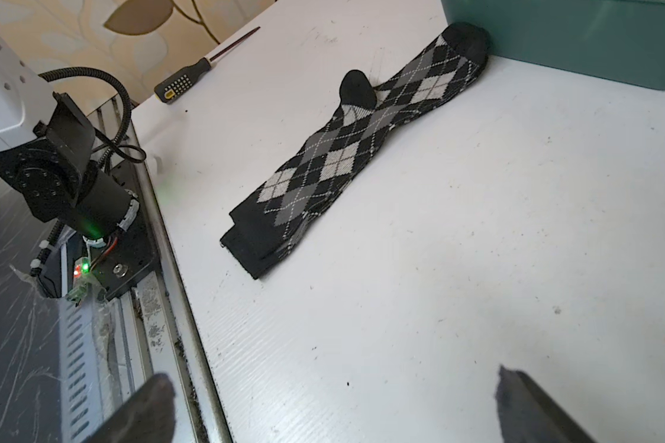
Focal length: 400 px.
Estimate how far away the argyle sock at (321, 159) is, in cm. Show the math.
Physical span ≈ 30.8 cm
Edge pixels: (227, 248), (467, 24)
Apparent span = √((467 - 227)² + (248 - 24)²) = 328 px
Distance = focal length · physical span / apparent span = 400 · 30.8 / 328 = 37.6 cm
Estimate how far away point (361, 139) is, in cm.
39.0
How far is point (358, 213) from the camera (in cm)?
35.5
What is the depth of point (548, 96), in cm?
35.2
